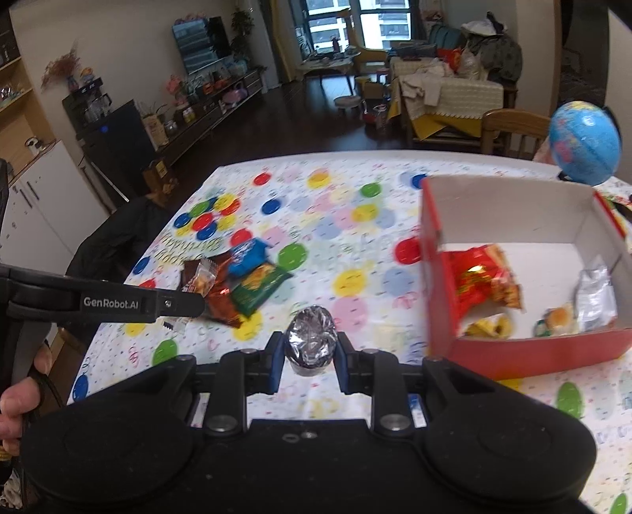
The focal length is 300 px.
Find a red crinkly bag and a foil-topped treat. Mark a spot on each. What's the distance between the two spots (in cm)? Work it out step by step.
Red crinkly bag: at (479, 278), depth ≈ 27.5 cm
Foil-topped treat: at (310, 339), depth ≈ 13.5 cm
Offset in the image plane ≈ 18.0 cm
Depth offset = 27.5 - 13.5 = 14.0 cm
Distance = √(offset in the image plane² + depth offset²) = √(18.0² + 14.0²) = 22.8 cm
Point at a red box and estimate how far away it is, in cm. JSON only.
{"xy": [529, 351], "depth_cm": 19.2}
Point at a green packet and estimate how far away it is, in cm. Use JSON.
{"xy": [259, 286], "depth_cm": 39.2}
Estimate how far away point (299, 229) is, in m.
0.474
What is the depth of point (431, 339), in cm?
29.5
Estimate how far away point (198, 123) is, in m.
2.687
